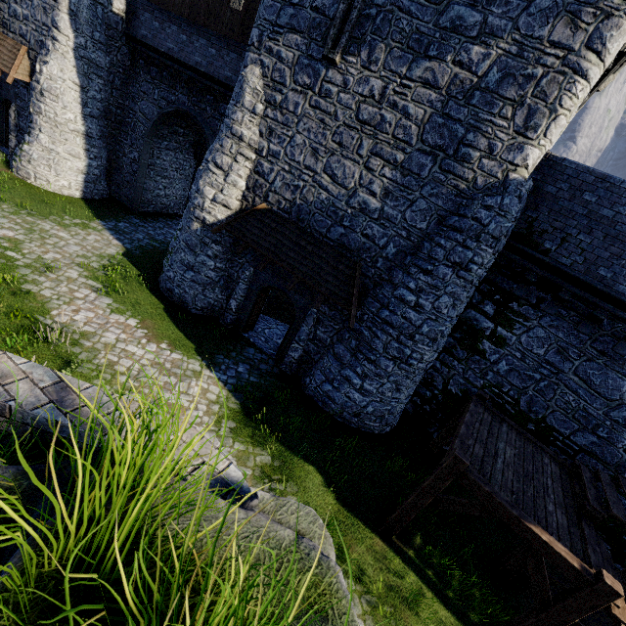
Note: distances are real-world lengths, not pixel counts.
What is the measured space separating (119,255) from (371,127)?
1211cm

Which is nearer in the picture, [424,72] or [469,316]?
[424,72]

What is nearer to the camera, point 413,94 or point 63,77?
point 413,94

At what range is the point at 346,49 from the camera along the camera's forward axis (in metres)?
9.23

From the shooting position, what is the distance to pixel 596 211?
860cm

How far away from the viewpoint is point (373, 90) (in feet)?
30.1

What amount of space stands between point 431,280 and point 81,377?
10164mm

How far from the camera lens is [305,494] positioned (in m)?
8.22

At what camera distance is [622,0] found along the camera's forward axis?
6738 mm

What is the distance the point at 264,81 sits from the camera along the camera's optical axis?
34.5 feet

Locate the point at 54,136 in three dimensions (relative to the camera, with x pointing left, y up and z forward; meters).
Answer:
(13.01, 8.88, 15.74)

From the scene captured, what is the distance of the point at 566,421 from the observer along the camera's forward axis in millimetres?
9992

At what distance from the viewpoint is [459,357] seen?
1155 cm

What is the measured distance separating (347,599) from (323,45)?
12432 millimetres

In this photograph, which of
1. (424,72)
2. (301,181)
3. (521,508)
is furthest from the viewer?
(301,181)

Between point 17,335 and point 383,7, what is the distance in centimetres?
1365

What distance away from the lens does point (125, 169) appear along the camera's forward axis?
18766mm

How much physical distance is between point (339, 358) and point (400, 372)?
2177 millimetres

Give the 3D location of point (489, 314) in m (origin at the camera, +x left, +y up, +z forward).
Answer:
(-6.10, -0.05, 10.82)

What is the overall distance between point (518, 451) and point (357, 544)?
4904mm

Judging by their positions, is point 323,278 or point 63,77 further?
point 63,77

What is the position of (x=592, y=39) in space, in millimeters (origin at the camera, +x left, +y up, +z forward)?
(-6301, 6169, 7062)

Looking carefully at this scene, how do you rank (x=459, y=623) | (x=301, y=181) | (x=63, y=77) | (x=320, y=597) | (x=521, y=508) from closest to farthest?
(x=320, y=597) < (x=521, y=508) < (x=459, y=623) < (x=301, y=181) < (x=63, y=77)
